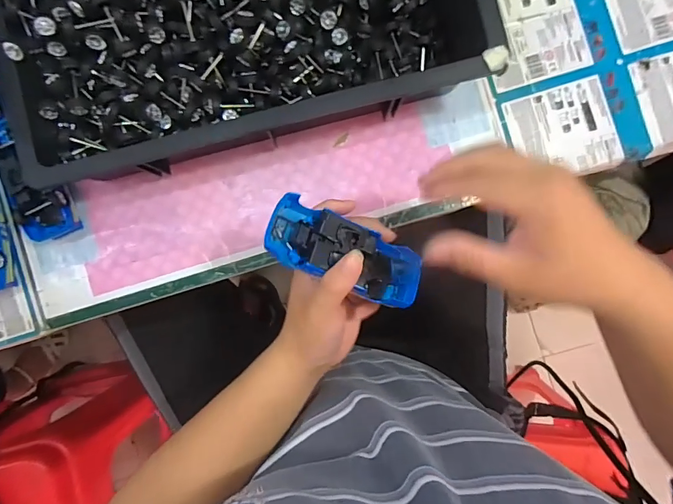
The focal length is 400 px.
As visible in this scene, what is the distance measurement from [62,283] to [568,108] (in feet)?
1.973

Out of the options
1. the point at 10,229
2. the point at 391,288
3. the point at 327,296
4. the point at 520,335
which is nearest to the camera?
the point at 327,296

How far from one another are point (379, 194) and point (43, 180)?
33.1 centimetres

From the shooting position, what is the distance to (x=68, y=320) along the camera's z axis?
0.452 meters

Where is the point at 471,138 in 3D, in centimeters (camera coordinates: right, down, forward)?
(14.7, -12.5, 45.0)

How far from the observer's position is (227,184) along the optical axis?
1.478ft

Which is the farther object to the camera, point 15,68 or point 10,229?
point 10,229

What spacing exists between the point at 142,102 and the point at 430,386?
0.403 metres

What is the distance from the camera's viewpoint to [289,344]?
333 mm

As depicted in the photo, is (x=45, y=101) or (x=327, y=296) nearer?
(x=327, y=296)

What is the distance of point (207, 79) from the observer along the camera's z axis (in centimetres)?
38.4

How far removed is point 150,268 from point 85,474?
1.762ft

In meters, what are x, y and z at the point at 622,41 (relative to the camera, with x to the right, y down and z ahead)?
(0.316, -0.233, 0.462)

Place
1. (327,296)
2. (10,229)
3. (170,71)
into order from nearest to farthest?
(327,296)
(170,71)
(10,229)

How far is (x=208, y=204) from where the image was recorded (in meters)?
0.450

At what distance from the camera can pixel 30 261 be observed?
17.75 inches

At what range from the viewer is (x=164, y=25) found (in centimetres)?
37.3

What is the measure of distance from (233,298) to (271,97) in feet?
1.104

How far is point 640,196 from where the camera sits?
0.906 m

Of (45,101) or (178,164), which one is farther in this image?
(178,164)

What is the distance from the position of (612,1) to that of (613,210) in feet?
1.853

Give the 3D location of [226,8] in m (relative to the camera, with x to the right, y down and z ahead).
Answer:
(-0.098, -0.216, 0.354)

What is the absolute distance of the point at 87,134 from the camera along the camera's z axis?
15.58 inches
